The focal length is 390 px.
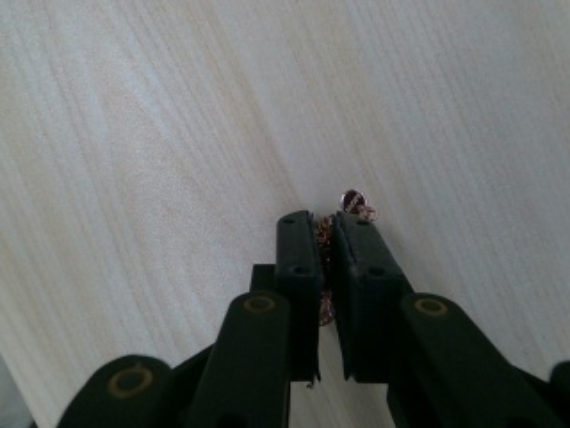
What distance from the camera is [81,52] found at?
0.109 meters

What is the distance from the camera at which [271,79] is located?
0.107 meters

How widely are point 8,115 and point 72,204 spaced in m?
0.032

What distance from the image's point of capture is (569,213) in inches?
4.20

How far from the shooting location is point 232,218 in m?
0.112

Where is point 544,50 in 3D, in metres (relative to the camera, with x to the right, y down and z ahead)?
(0.069, -0.043, 0.103)

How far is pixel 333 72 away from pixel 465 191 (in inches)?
1.94

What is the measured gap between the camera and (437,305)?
68 mm

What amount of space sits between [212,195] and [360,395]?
74 mm

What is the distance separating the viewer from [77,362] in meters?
0.119

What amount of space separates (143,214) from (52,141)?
0.112ft

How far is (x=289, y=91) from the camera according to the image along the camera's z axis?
0.353 ft

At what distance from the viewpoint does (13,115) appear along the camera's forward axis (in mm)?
112

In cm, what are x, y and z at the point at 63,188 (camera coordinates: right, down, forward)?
(-6.6, -0.8, 11.4)
